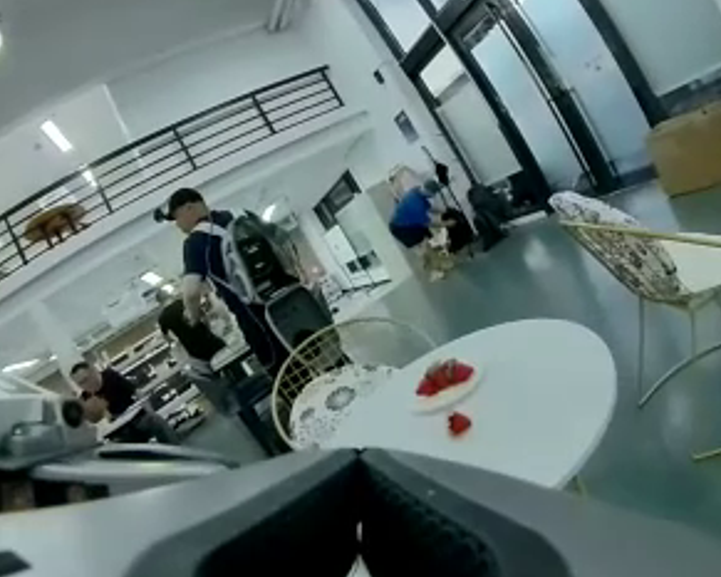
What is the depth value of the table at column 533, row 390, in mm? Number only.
485
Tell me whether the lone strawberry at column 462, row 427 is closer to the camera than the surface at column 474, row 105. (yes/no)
Yes
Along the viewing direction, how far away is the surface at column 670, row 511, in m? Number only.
0.701
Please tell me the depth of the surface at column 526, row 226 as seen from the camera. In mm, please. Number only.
4225
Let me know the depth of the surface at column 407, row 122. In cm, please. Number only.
474.5
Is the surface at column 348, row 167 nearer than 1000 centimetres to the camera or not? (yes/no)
Yes
